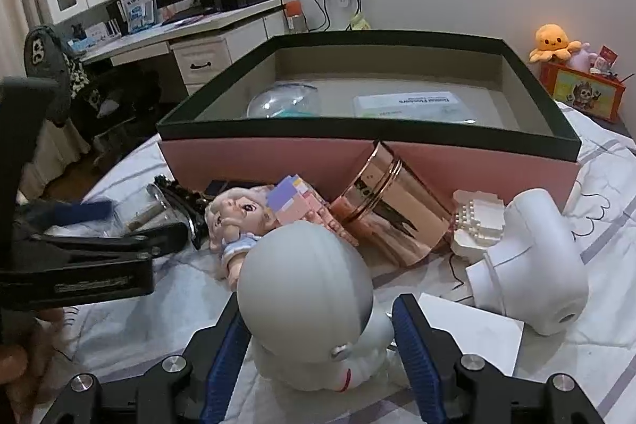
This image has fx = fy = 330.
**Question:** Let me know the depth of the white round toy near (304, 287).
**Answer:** 3.4in

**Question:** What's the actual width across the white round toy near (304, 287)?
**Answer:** 1.5in

